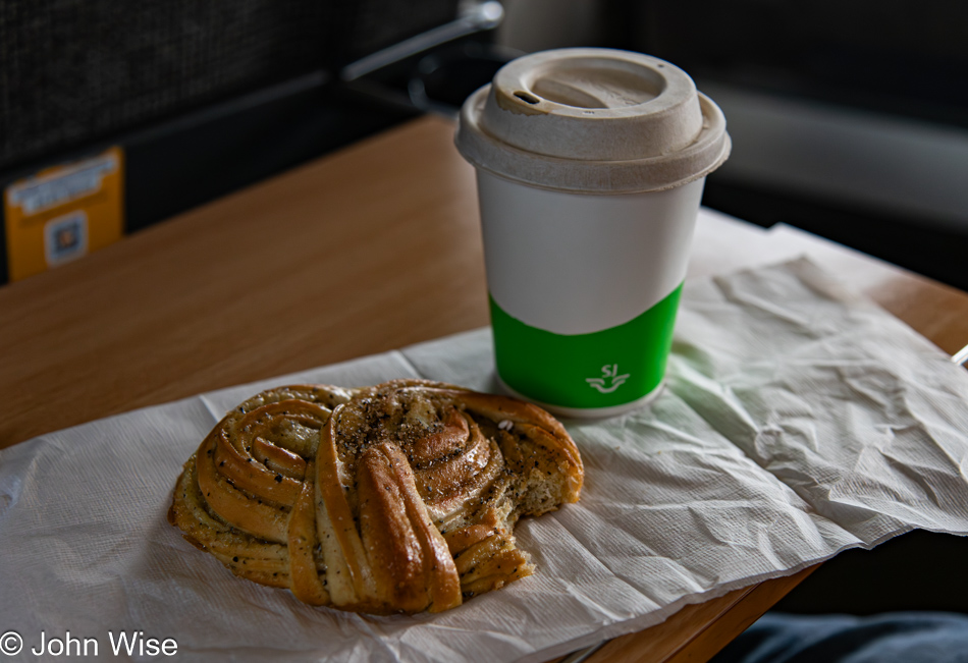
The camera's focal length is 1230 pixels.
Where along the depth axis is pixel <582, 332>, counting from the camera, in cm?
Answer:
43.0
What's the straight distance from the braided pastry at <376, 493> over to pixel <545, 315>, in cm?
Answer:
9.7
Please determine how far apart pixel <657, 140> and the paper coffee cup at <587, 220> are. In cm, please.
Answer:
3.4
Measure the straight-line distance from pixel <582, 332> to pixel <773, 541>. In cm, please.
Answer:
9.6
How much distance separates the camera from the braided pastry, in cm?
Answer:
37.1
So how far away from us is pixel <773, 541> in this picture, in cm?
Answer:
39.1
